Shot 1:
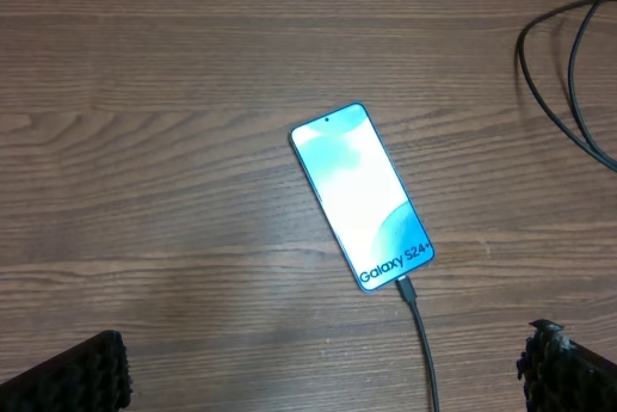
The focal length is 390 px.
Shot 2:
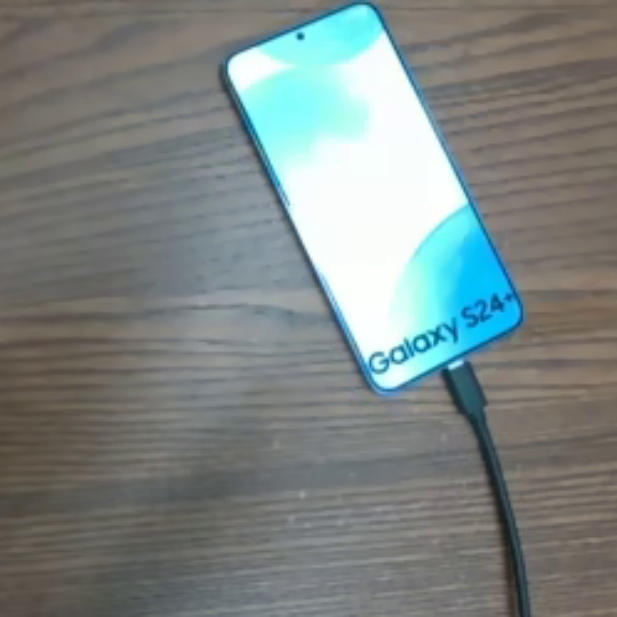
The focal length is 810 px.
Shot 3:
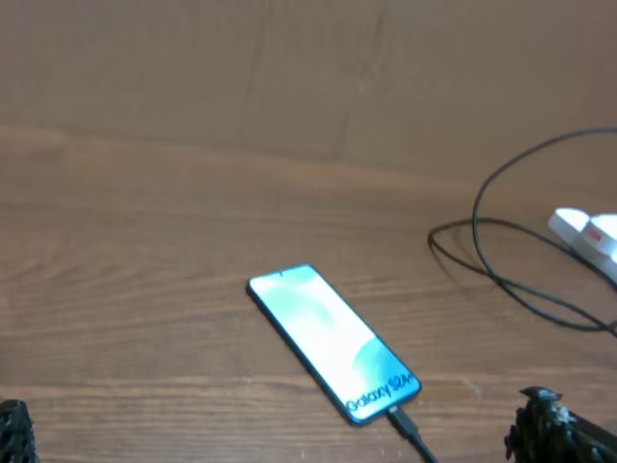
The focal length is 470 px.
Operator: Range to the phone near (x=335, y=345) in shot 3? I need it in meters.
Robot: Approx. 0.382 m
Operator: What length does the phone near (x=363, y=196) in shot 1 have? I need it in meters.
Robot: Approx. 0.157 m
